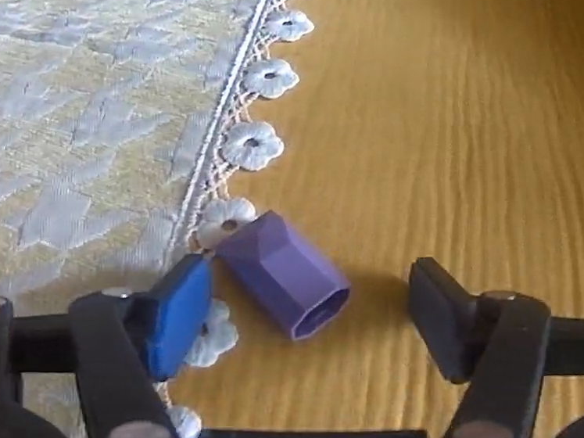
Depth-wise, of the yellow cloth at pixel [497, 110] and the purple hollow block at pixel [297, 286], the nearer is the purple hollow block.
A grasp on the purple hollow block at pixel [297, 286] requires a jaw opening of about 2 cm.
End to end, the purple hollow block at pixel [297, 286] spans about 4 cm.
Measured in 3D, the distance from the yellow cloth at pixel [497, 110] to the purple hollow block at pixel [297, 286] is 11 cm.
